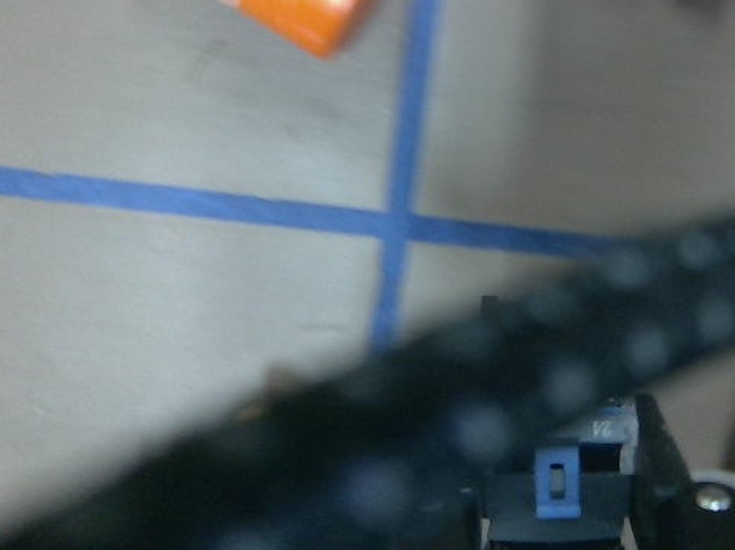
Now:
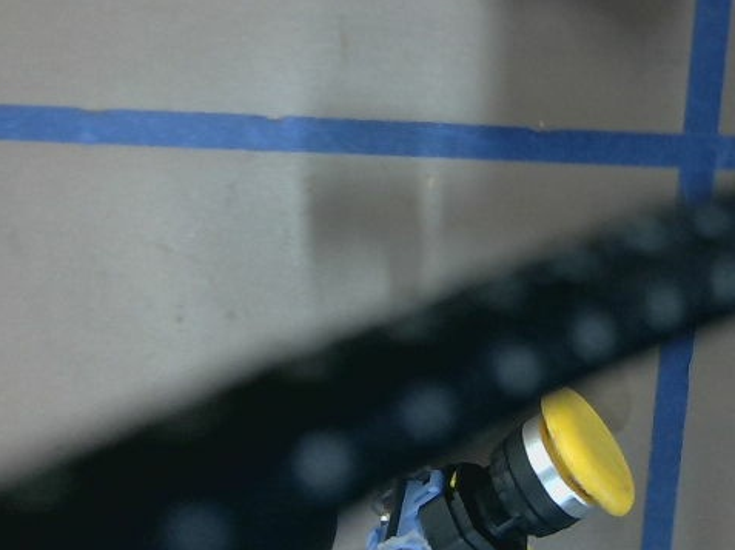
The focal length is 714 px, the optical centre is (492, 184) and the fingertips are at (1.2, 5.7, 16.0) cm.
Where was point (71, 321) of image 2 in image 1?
out of view
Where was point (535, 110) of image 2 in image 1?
[262, 184]
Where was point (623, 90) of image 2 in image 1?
[336, 173]
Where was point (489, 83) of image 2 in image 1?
[225, 160]
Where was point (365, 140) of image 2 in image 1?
[122, 197]
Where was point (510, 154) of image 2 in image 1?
[241, 217]
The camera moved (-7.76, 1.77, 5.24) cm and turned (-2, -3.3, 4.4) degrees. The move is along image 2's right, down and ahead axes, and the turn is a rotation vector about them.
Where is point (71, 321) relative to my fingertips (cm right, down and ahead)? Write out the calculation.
Match in image 1: out of view, so can't triangulate
Estimated depth ≈ 21.0 cm
Right of the camera = (x - centre x) * depth / focal length = (71 - 492) * 21.0 / 714 = -12.4 cm
Down from the camera = (y - centre y) * depth / focal length = (321 - 184) * 21.0 / 714 = 4.0 cm
Offset = (right, down, depth) - fingertips = (-12.4, 4.0, 21.0) - (1.2, 5.7, 16.0) = (-13.6, -1.7, 5.0) cm
Would closing now pinch that exact spot? no
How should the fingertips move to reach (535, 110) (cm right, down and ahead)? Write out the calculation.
Match in image 1: (262, 184)
Lens distortion: small
Without the rotation = (262, 184) rotated by (2, 3.3, -4.4) degrees = (306, 175)
Shift in x = 306 - 535 = -229 px
Pixels from centre = 306 - 492 = -186 px
Depth = (focal length * move right - pixels from centre * move ahead) / shift = (714 * (-7.76) - (-186) * 5.24) / (-229) = (-5540.64 - (-974.64)) / (-229) = -4566 / (-229) = 19.9 cm
Right of the camera = (x - centre x) * depth / focal length = (535 - 492) * 19.9 / 714 = 1.2 cm
Down from the camera = (y - centre y) * depth / focal length = (110 - 184) * 19.9 / 714 = -2.1 cm
Offset = (right, down, depth) - fingertips = (1.2, -2.1, 19.9) - (1.2, 5.7, 16.0) = (0.0, -7.8, 3.9) cm
Would closing now pinch that exact spot? no
